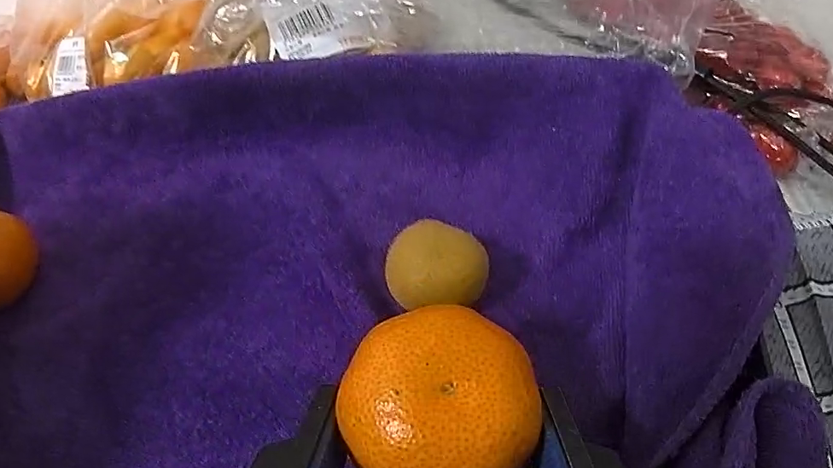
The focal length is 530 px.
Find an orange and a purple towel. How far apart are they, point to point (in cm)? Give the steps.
Orange: pixel (436, 404), depth ≈ 9.4 cm
Purple towel: pixel (213, 220), depth ≈ 17.8 cm
Difference across the image ≈ 9.1 cm
Depth difference = 17.8 - 9.4 = 8.4 cm
Total distance = √(difference across the image² + depth difference²) = √(9.1² + 8.4²) = 12.4 cm
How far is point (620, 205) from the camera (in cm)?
16.0
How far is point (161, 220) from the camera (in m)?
0.18
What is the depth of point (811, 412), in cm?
9.1
